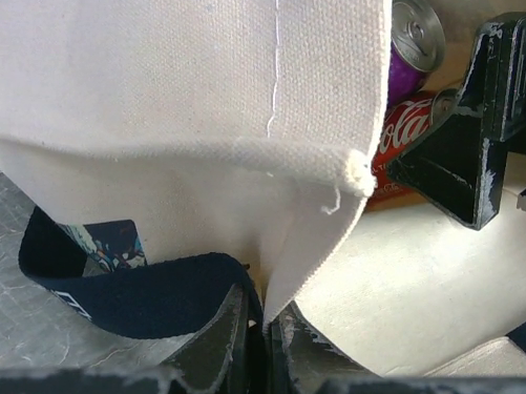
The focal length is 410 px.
**Someone facing the camera is told to glance toward the purple can at <418, 34>. With 12 o'clock straight ahead, should they glance nearer 9 o'clock or 3 o'clock? Return JSON.**
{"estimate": "9 o'clock"}

**Which direction, right or left, would you tug the red cola can at <411, 118> to get it nearer the middle of the image? Return JSON.**
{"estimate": "left"}

